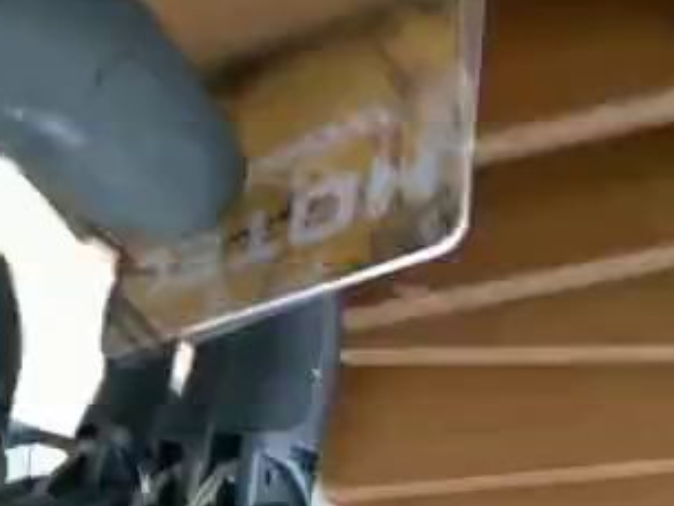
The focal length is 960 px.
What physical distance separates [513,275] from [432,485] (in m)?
0.06

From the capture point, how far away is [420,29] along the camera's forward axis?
0.12 metres

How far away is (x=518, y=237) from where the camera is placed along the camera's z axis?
0.16m

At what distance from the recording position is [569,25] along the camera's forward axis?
14.0 cm

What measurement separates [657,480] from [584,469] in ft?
0.09

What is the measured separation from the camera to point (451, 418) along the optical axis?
0.20m

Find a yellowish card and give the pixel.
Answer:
[325,191]

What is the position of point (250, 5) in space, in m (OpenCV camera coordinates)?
(-0.013, -0.035, 0.140)

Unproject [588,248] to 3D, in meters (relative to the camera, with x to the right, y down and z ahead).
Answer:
(0.037, 0.000, 0.149)

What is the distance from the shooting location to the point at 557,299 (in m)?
0.17

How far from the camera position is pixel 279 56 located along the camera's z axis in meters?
0.14

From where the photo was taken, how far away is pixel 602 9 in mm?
139

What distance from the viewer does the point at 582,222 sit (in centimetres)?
15.2
